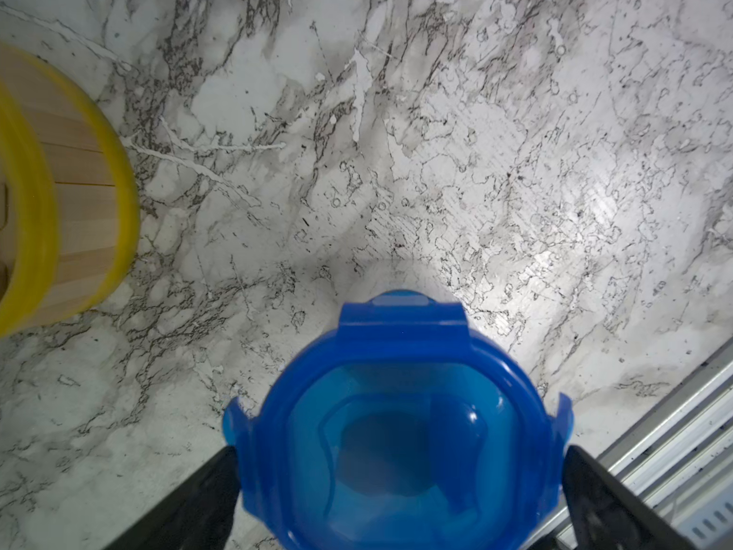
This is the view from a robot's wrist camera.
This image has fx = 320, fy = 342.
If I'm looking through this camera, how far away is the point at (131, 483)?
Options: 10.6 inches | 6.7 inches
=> 10.6 inches
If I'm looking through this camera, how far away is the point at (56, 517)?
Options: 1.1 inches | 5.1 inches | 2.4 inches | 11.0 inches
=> 11.0 inches
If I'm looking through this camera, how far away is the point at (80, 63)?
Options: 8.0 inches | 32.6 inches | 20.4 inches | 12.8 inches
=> 8.0 inches
